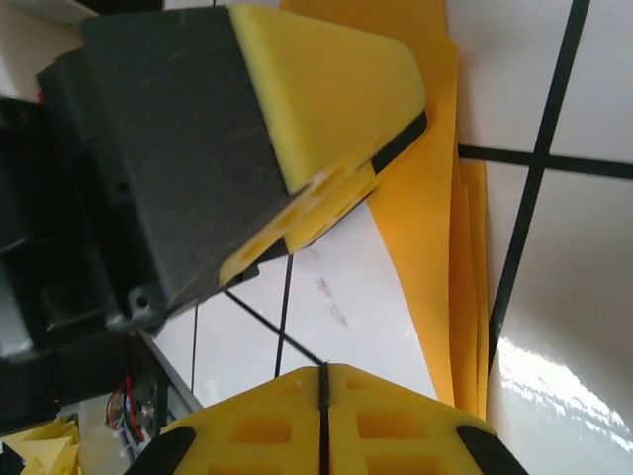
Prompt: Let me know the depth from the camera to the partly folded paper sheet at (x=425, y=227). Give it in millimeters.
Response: 127 mm from the camera.

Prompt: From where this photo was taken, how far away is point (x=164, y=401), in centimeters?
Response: That's 33.5 cm.

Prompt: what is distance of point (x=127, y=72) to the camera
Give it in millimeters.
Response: About 75 mm.

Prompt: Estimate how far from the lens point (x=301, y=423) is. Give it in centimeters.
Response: Point (x=301, y=423) sits about 6.5 cm away.

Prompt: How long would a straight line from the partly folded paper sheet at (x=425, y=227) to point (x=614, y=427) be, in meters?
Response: 0.070 m or so.

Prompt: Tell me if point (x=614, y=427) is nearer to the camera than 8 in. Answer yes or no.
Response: Yes.

